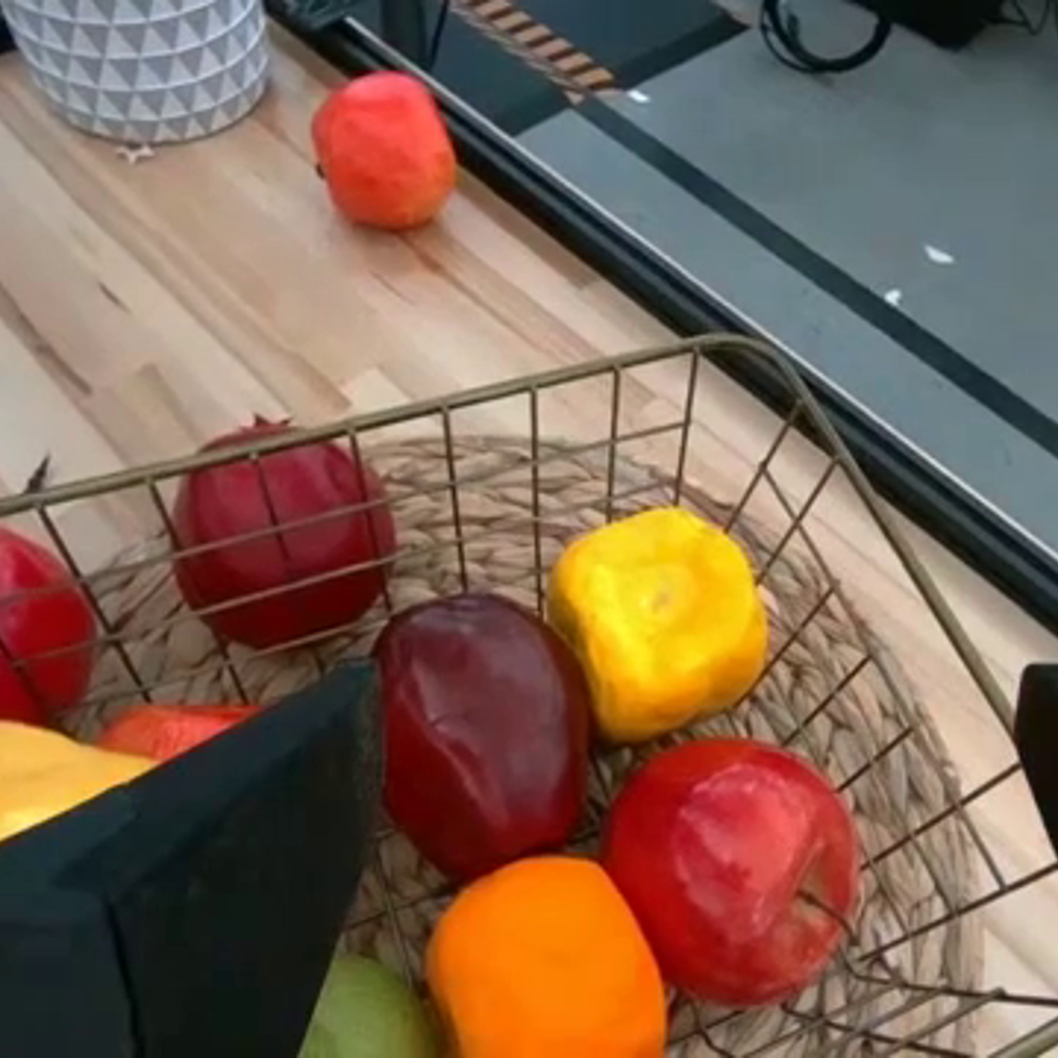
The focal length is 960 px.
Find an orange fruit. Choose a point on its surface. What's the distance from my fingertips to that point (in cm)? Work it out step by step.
Where the fingertips would meet: pixel (720, 697), depth ≈ 10.9 cm
Orange fruit: pixel (539, 959), depth ≈ 25.7 cm
Forward = object depth − fingertip depth = 25.7 − 10.9 = 14.8 cm
Right of the fingertips ≈ -3.4 cm
Down from the fingertips ≈ 9.6 cm
Straight-line distance = √(forward² + right² + down²) = √(14.8² + (-3.4)² + 9.6²) = 18.0 cm
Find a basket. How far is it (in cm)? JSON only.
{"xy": [480, 442], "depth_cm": 44.0}
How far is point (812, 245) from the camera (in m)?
1.77
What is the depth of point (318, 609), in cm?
33.6
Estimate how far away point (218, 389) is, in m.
0.45
